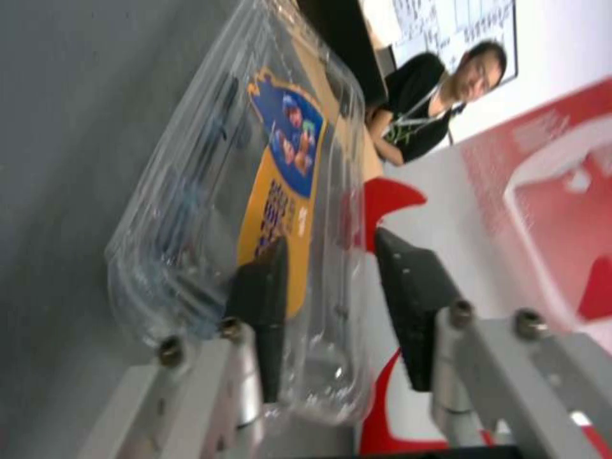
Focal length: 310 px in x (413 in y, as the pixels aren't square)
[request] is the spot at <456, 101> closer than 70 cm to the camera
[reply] no
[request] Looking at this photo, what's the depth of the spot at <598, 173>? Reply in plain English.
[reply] Roughly 22.5 cm.
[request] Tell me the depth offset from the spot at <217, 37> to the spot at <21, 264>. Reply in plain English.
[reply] About -12.4 cm.
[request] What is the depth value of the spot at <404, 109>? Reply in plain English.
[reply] 173.4 cm.
